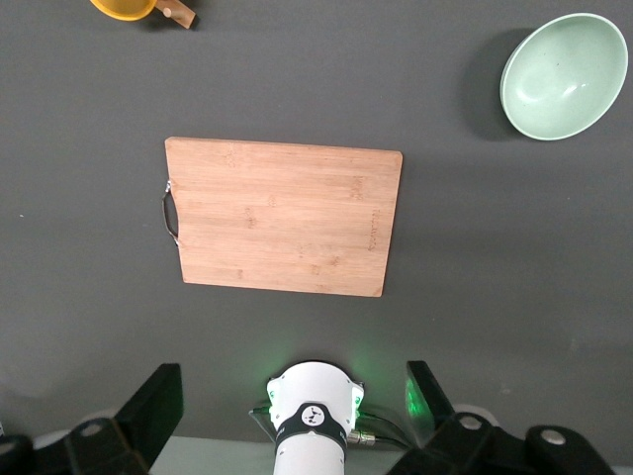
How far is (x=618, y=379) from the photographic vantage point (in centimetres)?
69.5

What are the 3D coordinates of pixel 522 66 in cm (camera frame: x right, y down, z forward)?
(25.1, -21.6, 46.8)

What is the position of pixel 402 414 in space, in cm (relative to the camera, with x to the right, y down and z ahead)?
(16.5, 34.5, 76.3)

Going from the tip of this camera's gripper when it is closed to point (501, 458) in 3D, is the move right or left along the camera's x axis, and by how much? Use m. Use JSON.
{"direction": "right", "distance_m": 0.058}

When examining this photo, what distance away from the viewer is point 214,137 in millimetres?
535

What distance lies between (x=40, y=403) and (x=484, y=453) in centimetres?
99.1

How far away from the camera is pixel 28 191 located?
1.924 feet

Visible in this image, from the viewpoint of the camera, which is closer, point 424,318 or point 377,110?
point 377,110

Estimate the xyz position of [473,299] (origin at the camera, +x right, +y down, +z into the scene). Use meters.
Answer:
(0.255, 0.096, 0.634)

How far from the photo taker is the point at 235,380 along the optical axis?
0.746 meters

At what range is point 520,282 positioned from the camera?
0.615 meters

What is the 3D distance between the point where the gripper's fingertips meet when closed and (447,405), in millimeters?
70

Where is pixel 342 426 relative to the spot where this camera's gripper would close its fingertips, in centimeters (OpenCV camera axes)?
(5.0, 25.4, 49.0)

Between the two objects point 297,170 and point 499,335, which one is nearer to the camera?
point 297,170

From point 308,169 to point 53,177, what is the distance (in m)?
0.387

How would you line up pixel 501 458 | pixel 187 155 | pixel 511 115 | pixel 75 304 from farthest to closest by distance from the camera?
pixel 75 304 > pixel 187 155 > pixel 511 115 > pixel 501 458

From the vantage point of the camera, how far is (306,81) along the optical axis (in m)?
0.498

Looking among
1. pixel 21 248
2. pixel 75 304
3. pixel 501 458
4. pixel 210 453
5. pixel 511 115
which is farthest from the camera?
pixel 210 453

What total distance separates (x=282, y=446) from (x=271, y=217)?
0.362 meters

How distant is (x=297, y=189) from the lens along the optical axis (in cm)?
55.3

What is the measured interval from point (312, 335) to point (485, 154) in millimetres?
408

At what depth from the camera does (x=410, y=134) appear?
52.1 centimetres

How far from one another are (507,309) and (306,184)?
398mm

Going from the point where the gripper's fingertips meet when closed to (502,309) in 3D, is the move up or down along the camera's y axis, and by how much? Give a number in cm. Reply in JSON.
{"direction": "down", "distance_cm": 5.1}

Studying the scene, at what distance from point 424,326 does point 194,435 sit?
55.6 cm

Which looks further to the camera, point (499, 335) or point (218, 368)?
point (218, 368)

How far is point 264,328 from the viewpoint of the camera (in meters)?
0.684
